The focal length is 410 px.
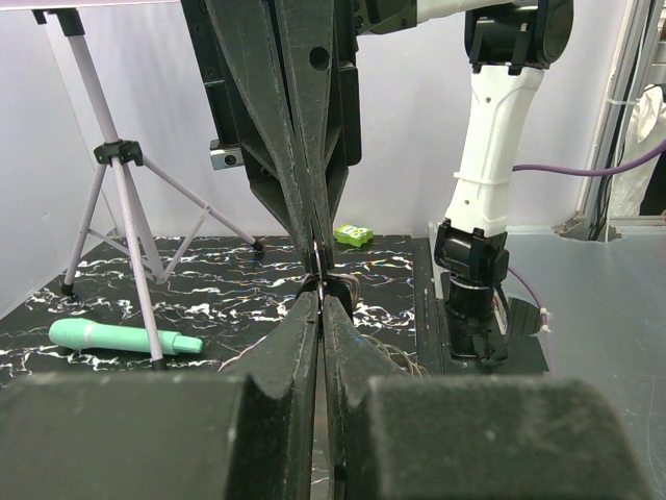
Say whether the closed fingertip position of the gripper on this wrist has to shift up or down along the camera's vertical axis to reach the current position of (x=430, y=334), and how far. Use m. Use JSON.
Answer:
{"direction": "down", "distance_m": 0.097}

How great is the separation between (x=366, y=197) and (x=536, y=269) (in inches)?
13.61

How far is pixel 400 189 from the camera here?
827 mm

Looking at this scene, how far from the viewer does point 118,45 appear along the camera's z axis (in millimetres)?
757

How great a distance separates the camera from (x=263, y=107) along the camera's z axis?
0.508 feet

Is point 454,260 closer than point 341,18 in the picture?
No

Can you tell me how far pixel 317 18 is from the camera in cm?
15.3

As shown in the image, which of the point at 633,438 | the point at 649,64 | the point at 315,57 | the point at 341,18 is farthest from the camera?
the point at 649,64

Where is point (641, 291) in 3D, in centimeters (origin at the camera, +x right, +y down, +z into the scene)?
(48.5, 5.8, 61.8)

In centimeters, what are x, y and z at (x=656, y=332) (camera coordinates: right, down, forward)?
(44.4, 10.6, 54.0)

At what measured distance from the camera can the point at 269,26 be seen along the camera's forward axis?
15.2 centimetres

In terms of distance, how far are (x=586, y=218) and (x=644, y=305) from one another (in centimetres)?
22.9

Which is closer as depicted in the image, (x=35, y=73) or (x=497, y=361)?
(x=497, y=361)

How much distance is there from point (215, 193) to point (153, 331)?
1.371ft

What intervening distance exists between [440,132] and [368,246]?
25.3 centimetres

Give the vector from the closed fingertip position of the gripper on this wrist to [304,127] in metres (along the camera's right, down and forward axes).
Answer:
(-0.006, -0.066, 0.006)

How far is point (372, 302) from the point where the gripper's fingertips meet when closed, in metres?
0.511

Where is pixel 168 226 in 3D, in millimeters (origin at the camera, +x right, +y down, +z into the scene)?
(-371, -63, 959)

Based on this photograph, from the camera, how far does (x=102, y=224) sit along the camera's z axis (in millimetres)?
964

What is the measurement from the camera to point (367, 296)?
666 millimetres

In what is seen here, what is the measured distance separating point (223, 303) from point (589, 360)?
21.09 inches

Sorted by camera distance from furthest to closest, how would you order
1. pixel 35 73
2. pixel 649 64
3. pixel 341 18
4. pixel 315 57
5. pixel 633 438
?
pixel 35 73, pixel 649 64, pixel 633 438, pixel 341 18, pixel 315 57

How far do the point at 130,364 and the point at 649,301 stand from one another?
0.762m

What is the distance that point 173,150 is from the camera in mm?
850

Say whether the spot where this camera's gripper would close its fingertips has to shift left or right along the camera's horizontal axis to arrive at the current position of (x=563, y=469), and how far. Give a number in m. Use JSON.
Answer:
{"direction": "right", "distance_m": 0.019}

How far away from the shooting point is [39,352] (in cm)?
61.2

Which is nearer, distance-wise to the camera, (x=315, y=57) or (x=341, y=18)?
(x=315, y=57)
